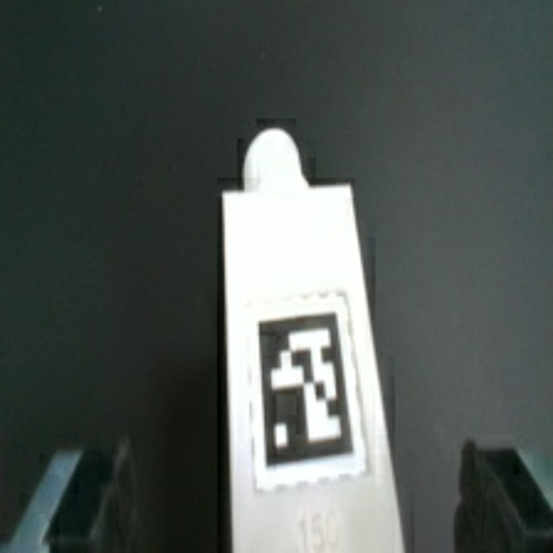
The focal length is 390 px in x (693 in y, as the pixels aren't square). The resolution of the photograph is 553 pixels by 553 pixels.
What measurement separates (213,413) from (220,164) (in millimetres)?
57

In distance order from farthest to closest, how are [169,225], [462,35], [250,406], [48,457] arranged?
[462,35] → [169,225] → [48,457] → [250,406]

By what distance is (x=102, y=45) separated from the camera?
165mm

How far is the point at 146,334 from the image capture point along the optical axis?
129 millimetres

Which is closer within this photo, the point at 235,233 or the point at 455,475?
the point at 235,233

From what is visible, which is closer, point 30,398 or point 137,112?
point 30,398

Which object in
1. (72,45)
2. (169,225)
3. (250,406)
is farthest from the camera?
(72,45)

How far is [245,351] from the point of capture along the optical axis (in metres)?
0.094

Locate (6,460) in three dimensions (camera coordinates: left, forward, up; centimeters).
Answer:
(8.0, 11.4, -3.1)

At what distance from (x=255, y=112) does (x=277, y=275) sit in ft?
0.236

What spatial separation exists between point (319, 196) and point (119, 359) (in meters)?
0.071

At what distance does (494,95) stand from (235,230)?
0.136m

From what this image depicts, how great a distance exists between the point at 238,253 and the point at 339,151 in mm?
71

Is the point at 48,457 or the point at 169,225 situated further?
the point at 169,225

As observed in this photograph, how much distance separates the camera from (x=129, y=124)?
154 mm

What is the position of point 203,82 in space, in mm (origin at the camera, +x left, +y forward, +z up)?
(32, 164, 45)

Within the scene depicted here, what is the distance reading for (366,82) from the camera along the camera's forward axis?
0.171m

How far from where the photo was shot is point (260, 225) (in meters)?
0.104

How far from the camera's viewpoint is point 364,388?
3.69 inches

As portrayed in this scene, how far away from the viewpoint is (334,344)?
97 millimetres

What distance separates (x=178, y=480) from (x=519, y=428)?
0.111 m

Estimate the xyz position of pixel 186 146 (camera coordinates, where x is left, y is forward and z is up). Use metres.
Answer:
(0.037, 0.153, 0.028)

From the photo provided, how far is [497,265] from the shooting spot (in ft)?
0.487
